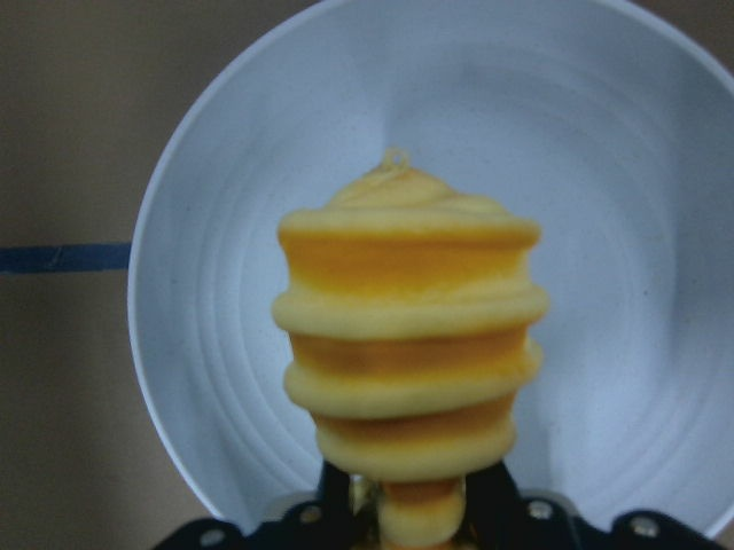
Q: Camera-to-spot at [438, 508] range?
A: approximately 11.7 cm
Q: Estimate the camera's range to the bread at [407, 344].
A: approximately 10.9 cm
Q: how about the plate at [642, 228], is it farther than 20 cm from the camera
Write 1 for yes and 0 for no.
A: 0
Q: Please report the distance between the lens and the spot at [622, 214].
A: approximately 17.0 cm
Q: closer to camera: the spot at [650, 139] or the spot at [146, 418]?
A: the spot at [650, 139]
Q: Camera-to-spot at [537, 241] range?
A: approximately 16.7 cm
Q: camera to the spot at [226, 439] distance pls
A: approximately 18.6 cm
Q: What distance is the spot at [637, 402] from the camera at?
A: approximately 18.2 cm
